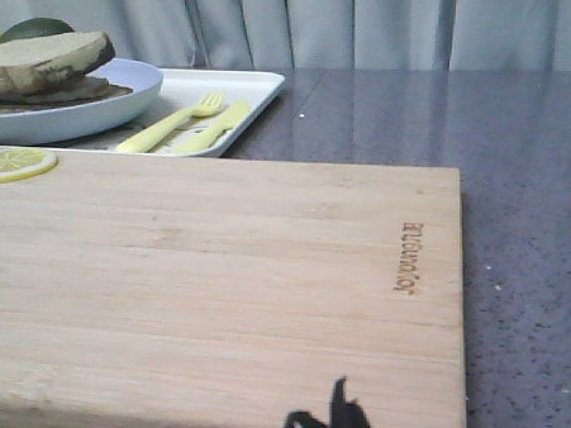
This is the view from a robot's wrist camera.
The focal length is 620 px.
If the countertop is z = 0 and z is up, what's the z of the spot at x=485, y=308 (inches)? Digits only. 0.0
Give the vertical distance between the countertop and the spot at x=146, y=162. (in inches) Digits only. 0.6
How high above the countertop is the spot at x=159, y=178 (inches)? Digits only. 0.6
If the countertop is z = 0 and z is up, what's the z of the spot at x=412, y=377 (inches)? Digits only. 0.6
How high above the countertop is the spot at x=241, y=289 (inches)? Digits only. 0.6
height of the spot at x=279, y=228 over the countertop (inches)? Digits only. 0.6
